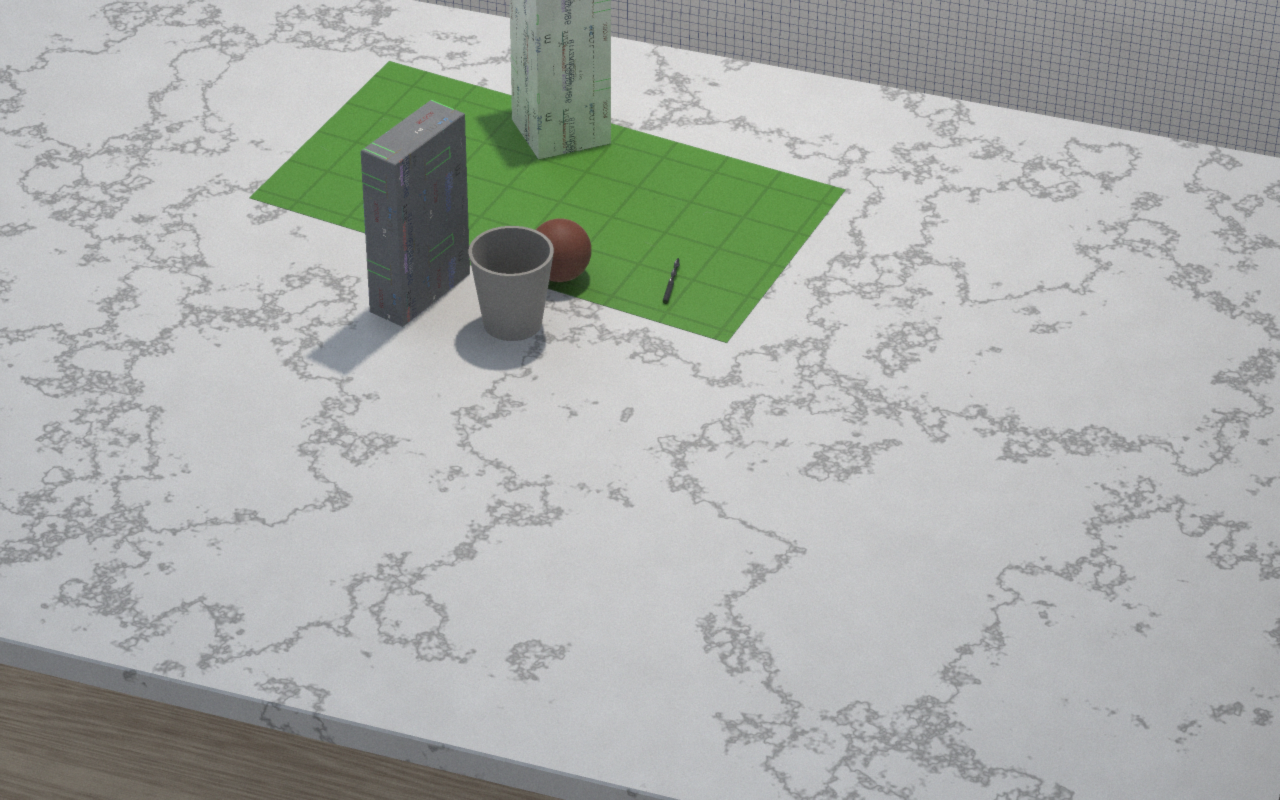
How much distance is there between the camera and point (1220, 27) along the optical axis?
3.230 metres

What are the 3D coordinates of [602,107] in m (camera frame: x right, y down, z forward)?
(-0.035, -0.275, 3.066)

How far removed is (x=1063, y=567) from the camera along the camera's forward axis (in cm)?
262.9

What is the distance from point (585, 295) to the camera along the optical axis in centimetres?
290.9

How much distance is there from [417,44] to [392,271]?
1.510 feet

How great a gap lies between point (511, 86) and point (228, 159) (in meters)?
0.276

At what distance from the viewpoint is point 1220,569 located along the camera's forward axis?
103.49 inches

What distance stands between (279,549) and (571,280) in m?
0.432

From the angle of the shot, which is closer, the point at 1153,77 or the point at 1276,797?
the point at 1276,797

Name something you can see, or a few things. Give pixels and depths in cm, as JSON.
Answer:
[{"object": "box", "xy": [416, 212], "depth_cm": 282.0}]

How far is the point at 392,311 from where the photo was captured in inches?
112.91

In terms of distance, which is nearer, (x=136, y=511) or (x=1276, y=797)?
(x=1276, y=797)

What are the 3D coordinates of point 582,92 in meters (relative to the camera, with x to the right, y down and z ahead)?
(-0.054, -0.287, 3.047)

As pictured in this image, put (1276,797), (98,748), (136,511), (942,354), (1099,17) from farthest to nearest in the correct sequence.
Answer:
(98,748), (1099,17), (942,354), (136,511), (1276,797)

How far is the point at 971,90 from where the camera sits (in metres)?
3.366

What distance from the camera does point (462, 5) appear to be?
3506 mm

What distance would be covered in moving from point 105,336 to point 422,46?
536 mm

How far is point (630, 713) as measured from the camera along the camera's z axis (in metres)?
2.495
